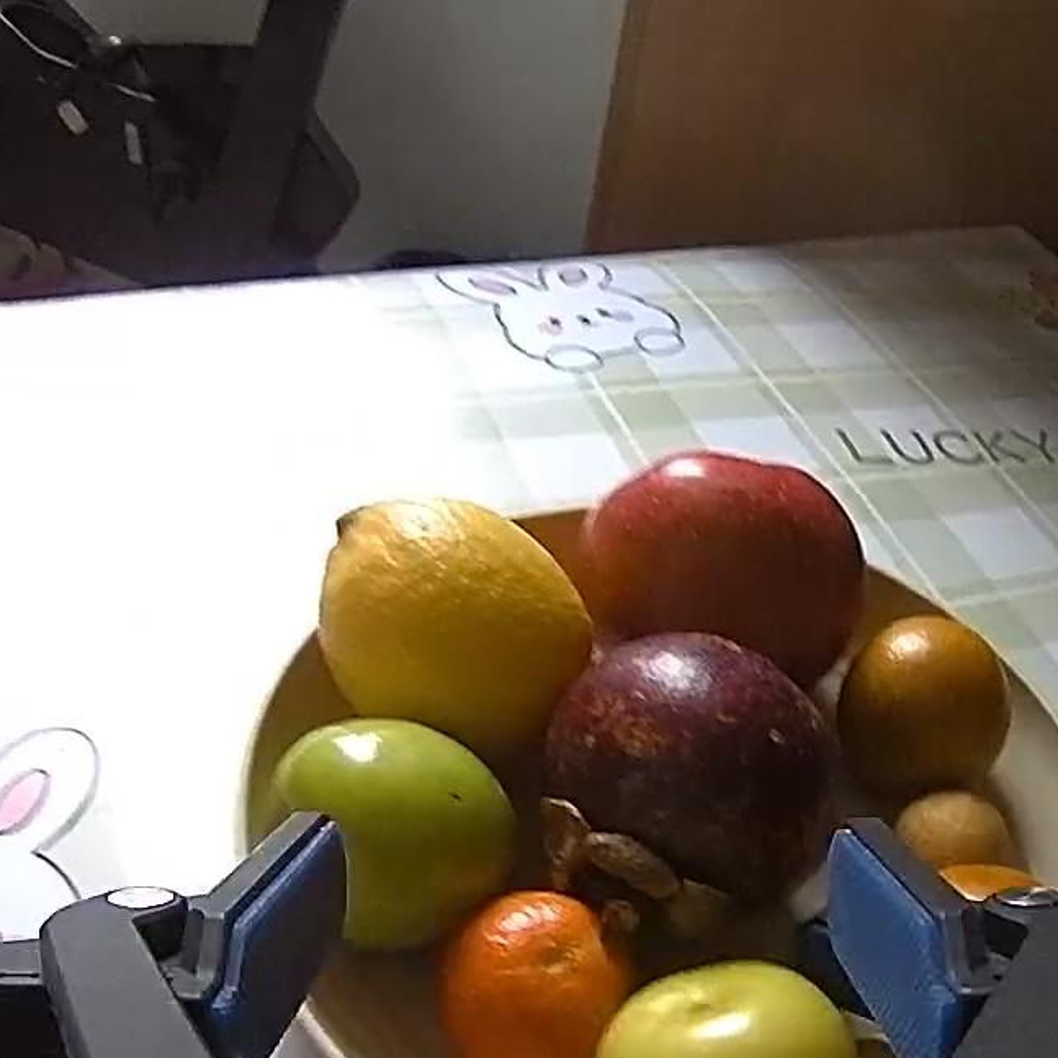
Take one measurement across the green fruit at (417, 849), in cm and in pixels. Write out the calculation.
Physical size ~ 4.1 cm
Endpoints: (357, 720), (451, 922)
Size in the image = sqrt((451 - 357)**2 + (922 - 720)**2) = 223 px
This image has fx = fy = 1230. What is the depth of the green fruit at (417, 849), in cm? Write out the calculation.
Depth = focal length * physical size / size in the image = 1230 * 4.1 / 223 = 22.6 cm
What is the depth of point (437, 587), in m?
0.24
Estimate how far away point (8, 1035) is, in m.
0.09
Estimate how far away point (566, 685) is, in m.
0.25
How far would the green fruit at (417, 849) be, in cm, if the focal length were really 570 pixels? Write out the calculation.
Depth = focal length * physical size / size in the image = 570 * 4.1 / 223 = 10.5 cm
